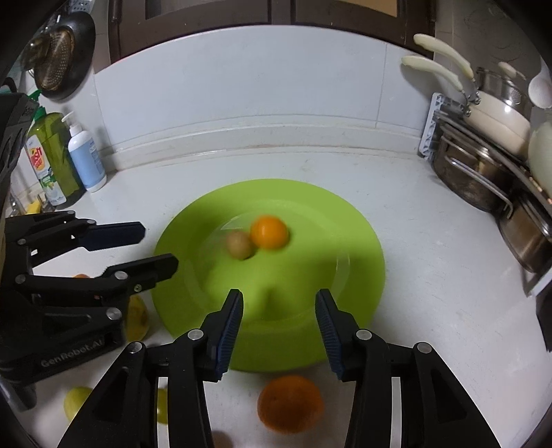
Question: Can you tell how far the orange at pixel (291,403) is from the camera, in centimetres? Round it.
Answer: 9 cm.

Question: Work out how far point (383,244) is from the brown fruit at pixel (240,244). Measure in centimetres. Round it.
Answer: 15 cm.

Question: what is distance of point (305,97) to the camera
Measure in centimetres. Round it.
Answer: 33 cm.

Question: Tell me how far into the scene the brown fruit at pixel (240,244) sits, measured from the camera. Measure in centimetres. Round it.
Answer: 19 cm.

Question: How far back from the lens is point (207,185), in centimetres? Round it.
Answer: 30 cm.

